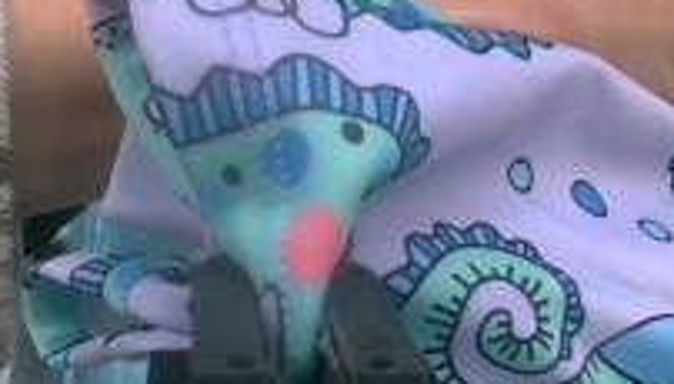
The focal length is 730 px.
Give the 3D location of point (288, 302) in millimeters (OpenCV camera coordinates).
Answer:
(-6, 14, 93)

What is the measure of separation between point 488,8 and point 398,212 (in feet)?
0.212

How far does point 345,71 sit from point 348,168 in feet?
0.053

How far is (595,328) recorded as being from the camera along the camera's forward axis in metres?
0.134

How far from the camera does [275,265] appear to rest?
0.095 metres

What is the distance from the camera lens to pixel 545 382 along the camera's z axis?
130mm

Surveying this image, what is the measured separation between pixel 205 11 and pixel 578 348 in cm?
8.5

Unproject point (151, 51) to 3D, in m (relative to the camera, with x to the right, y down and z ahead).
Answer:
(-0.024, -0.018, 0.094)

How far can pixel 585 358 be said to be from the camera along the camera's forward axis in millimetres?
133

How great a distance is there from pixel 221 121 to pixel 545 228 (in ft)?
0.241

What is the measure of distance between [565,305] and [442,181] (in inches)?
1.19

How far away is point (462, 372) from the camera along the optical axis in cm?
12.9

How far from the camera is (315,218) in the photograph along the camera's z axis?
0.098 meters

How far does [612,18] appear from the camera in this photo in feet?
0.556

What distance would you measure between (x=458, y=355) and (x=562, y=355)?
0.69 inches

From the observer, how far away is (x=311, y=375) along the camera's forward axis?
92 mm

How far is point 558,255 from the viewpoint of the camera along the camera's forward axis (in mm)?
140

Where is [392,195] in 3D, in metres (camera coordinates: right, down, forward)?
(0.009, 0.001, 0.124)
